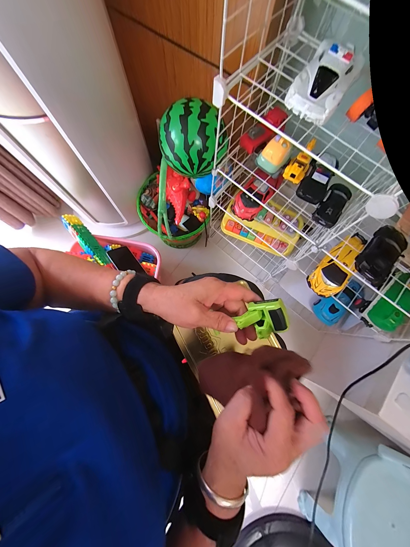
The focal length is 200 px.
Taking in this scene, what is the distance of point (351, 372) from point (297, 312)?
303 mm

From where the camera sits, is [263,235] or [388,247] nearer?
[388,247]

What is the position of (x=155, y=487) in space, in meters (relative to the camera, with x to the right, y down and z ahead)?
(-0.049, 0.212, 0.203)

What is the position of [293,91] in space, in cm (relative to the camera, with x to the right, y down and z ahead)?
(12.7, -26.2, 29.3)

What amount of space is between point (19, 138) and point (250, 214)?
0.589 m

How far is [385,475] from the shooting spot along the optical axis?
0.591 meters

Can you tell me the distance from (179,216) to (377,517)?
1.042 m

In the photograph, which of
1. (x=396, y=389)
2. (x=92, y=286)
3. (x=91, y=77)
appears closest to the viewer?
(x=92, y=286)

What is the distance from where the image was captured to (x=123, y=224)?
0.889 meters

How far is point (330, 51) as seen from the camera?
286 millimetres

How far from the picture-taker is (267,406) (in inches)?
7.52

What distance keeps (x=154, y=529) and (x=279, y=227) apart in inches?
27.77

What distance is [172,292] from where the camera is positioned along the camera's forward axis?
0.786ft

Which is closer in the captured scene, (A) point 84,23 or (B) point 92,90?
(A) point 84,23

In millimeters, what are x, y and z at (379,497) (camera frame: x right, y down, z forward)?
(499, 640, 582)

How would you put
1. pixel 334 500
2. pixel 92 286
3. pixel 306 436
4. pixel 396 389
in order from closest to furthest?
pixel 306 436 → pixel 92 286 → pixel 396 389 → pixel 334 500

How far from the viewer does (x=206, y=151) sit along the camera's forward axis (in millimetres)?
455

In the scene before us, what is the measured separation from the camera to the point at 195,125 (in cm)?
43.5

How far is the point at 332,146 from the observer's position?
461mm

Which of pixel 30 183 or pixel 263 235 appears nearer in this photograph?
pixel 263 235

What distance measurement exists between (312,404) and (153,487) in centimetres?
17.4

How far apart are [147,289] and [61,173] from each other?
1.937 feet

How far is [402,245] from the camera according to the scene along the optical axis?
43.1 centimetres
